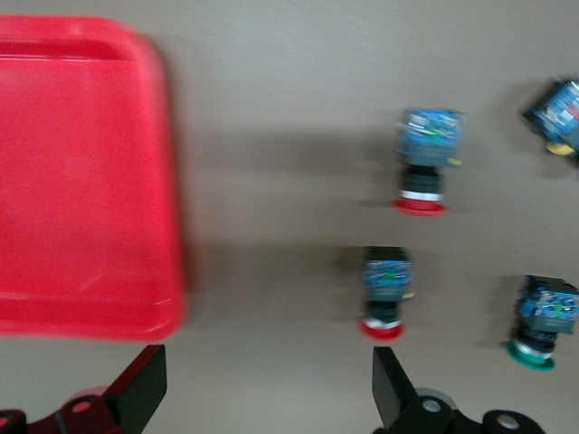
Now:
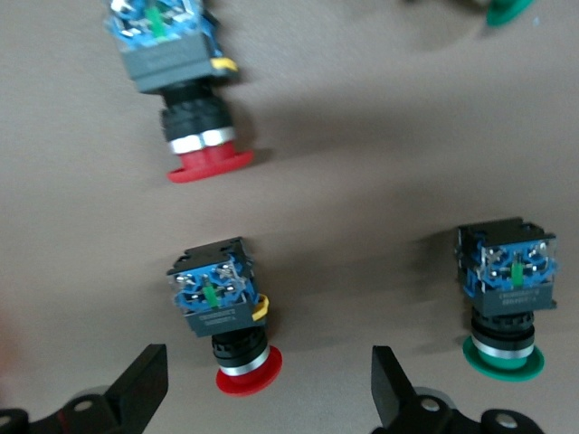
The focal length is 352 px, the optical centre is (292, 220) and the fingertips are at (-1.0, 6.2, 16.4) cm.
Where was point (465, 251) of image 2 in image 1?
[530, 290]
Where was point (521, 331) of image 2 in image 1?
[549, 343]
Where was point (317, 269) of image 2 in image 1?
[440, 278]
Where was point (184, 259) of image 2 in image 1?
[375, 252]
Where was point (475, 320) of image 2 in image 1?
[521, 331]
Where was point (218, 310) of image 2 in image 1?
[388, 287]
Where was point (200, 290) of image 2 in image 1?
[383, 273]
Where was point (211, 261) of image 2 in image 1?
[398, 259]
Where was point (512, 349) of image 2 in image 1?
[540, 352]
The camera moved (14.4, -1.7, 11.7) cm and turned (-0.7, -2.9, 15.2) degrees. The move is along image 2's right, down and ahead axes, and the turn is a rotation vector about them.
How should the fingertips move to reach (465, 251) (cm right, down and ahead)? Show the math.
Match in image 1: (530, 290)
Lens distortion: small
Corrected for the turn = (530, 290) rotated by (0.7, 2.9, -15.2) degrees = (566, 219)
Disparity in x = 566 - 465 = 101 px
Pixels from centre = 566 - 292 = 274 px
Depth = (focal length × move right - pixels from centre × move ahead) / disparity = (352 × 14.4 - 274 × 11.7) / 101 = (5068.8 - 3205.8) / 101 = 1863 / 101 = 18.4 cm
Right of the camera = (x - centre x) × depth / focal length = (465 - 292) × 18.4 / 352 = 9.0 cm
Down from the camera = (y - centre y) × depth / focal length = (251 - 220) × 18.4 / 352 = 1.6 cm
From the fingertips = (right, down, depth) - fingertips = (9.0, 1.6, 18.4) - (-1.0, 6.2, 16.4) = (10.0, -4.6, 2.0) cm
Would closing now pinch that exact spot? no
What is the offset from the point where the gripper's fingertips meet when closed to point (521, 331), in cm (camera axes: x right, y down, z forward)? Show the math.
Match in image 1: (549, 343)
Lens distortion: small
Corrected for the turn = (549, 343) rotated by (0.7, 2.9, -15.2) degrees = (600, 267)
Disparity in x = 600 - 521 = 79 px
Pixels from centre = 600 - 292 = 308 px
Depth = (focal length × move right - pixels from centre × move ahead) / disparity = (352 × 14.4 - 308 × 11.7) / 79 = (5068.8 - 3603.6) / 79 = 1465.2 / 79 = 18.5 cm
Right of the camera ≈ 12.2 cm
Down from the camera ≈ 5.9 cm
From the fingertips = (right, down, depth) - fingertips = (12.2, 5.9, 18.5) - (-1.0, 6.2, 16.4) = (13.2, -0.3, 2.1) cm
Would closing now pinch that exact spot? no
